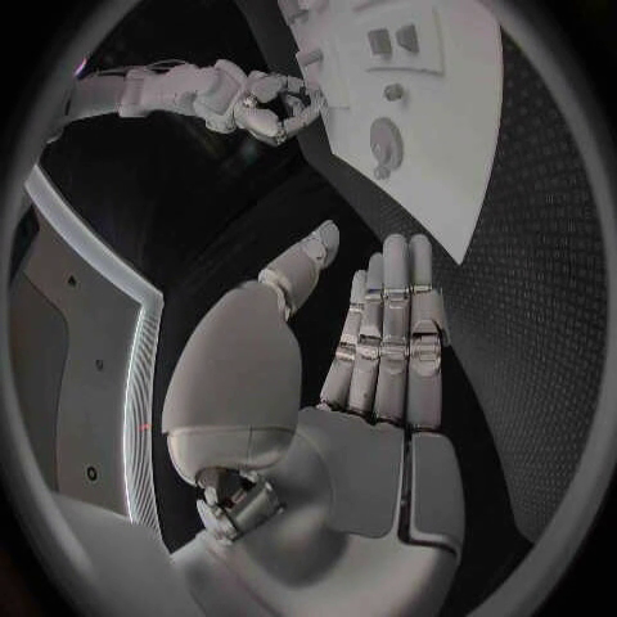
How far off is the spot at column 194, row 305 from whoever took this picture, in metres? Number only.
1.386
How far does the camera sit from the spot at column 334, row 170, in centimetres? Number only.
49.2
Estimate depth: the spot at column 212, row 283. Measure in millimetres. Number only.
1390
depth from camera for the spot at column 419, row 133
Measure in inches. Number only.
5.3
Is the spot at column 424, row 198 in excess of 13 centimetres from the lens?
yes
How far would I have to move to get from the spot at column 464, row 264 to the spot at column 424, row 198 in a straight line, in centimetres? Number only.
8.5
